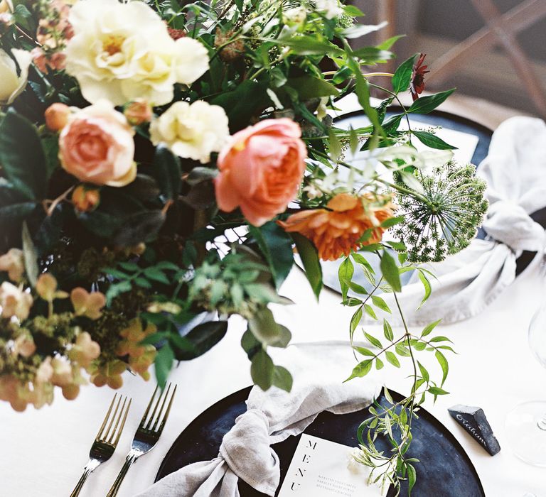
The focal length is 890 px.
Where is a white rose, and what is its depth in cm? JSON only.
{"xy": [192, 130], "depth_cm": 62.2}
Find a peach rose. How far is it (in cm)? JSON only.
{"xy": [261, 169], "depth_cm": 59.2}
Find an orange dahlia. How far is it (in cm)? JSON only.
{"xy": [343, 223], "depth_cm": 66.7}
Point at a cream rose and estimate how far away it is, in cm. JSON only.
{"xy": [99, 146], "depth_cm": 59.4}
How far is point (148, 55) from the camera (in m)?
0.626
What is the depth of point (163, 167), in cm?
62.6
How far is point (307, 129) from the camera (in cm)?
74.1
